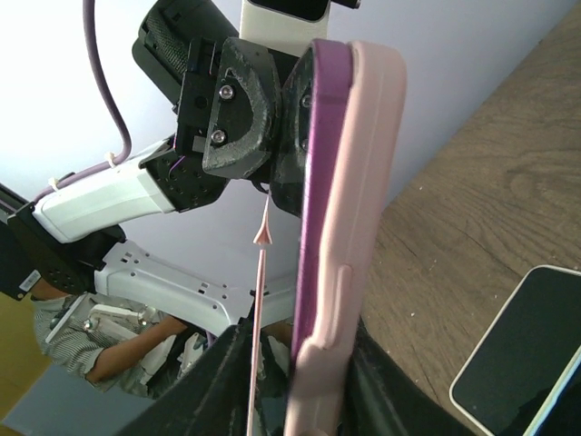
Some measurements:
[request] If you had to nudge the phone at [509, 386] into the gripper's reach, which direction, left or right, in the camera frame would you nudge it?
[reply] left
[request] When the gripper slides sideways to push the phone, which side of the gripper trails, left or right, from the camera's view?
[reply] left
